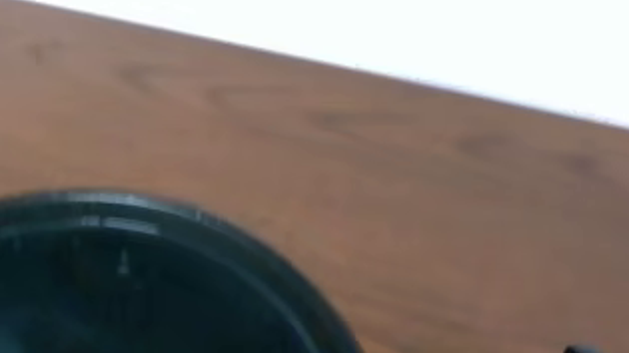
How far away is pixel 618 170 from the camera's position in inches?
22.74

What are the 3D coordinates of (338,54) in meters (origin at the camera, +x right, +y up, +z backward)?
(0.022, 0.123, -0.660)

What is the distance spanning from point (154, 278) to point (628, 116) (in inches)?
17.84

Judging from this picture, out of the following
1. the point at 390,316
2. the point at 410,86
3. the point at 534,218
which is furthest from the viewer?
the point at 410,86

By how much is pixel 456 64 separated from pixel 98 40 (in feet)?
1.18

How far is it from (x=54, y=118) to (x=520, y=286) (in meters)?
0.40

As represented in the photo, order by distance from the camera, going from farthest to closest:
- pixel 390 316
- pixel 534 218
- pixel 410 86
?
pixel 410 86, pixel 534 218, pixel 390 316

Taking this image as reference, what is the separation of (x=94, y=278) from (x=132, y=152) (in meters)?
0.14

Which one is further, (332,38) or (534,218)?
(332,38)

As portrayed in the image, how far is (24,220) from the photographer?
43.5 centimetres

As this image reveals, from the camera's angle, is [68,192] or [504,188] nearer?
[68,192]

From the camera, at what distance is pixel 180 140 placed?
21.36 inches

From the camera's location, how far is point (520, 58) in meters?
0.62

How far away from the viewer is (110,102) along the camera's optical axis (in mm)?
573

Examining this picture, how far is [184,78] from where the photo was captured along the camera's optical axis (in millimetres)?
616

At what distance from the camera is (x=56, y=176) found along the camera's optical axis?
0.49m

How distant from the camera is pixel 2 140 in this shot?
51.5 centimetres

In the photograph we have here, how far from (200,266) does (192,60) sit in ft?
0.93

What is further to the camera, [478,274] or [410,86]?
[410,86]

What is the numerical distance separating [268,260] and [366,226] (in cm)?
9.4

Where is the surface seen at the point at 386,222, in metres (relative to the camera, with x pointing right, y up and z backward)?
(0.051, -0.034, -0.494)

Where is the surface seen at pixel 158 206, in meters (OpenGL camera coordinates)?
(-0.110, -0.021, -0.445)

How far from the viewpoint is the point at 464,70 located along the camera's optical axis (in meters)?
0.64
